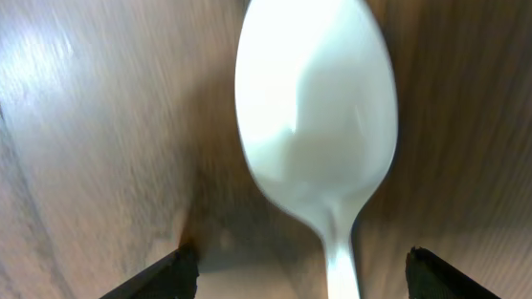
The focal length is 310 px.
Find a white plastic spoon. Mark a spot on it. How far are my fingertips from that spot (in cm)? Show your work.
Where the fingertips would meet: pixel (294, 265), depth ~ 9.5 cm
White plastic spoon: pixel (318, 105), depth ~ 6.8 cm
Forward = object depth - fingertip depth = 6.8 - 9.5 = -2.7 cm
Right of the fingertips ~ 0.5 cm
Down from the fingertips ~ -4.5 cm
Total distance = sqrt(forward**2 + right**2 + down**2) = sqrt((-2.7)**2 + 0.5**2 + (-4.5)**2) = 5.3 cm
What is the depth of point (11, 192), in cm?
7.4
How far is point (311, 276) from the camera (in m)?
0.11
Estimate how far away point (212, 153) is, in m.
0.08
